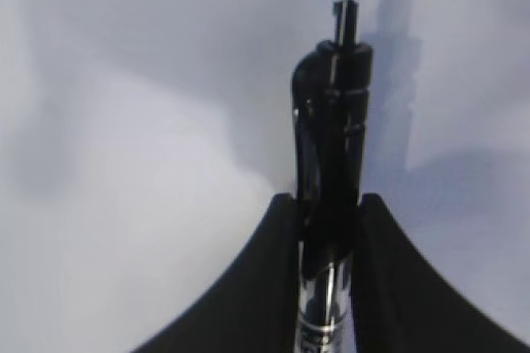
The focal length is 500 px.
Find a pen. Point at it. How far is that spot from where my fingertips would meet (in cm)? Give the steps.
Where the fingertips would meet: at (323, 208), depth ≈ 12.1 cm
Pen: at (331, 112), depth ≈ 9.8 cm
Ahead = object depth - fingertip depth = 9.8 - 12.1 = -2.3 cm
Right of the fingertips ≈ 0.2 cm
Down from the fingertips ≈ -2.4 cm
Distance = √(ahead² + right² + down²) = √((-2.3)² + 0.2² + (-2.4)²) = 3.3 cm
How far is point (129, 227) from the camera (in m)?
0.136
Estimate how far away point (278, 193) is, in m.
0.117
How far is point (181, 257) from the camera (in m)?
0.139
